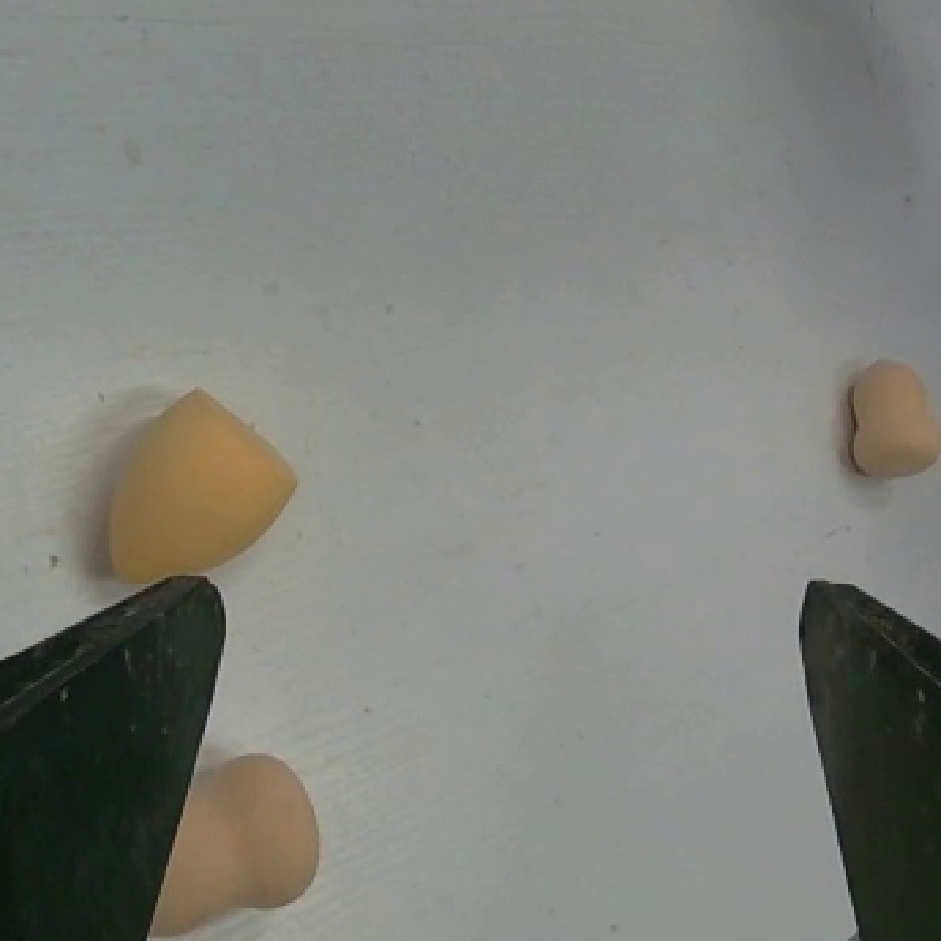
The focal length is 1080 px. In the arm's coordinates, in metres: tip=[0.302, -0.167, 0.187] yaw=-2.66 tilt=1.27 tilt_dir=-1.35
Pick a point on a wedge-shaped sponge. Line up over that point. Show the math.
Wedge-shaped sponge: at (197, 484)
Going straight down, the gripper lands at: (107, 696)
Gap right in the image ≈ 0.004 m
Gap up in the image ≈ 0.049 m
Image right, in the arm's axes = (cos(yaw), sin(yaw)) = (cos(-2.66), sin(-2.66)) = (-0.886, -0.463)
Image up, in the arm's axes = (-sin(yaw), cos(yaw)) = (0.463, -0.886)
Move = gap right * image right + gap up * image up = 0.004 * (-0.886, -0.463) + 0.049 * (0.463, -0.886) = (0.019, -0.045) m
Goal = tip + move = (0.302, -0.167) + (0.019, -0.045) = (0.321, -0.212) m
Length of the move = sqrt(0.019^2 + (-0.045)^2) = 0.049 m
Lined up to begin with (within 0.02 m)? 0.049 >= 0.02, so no
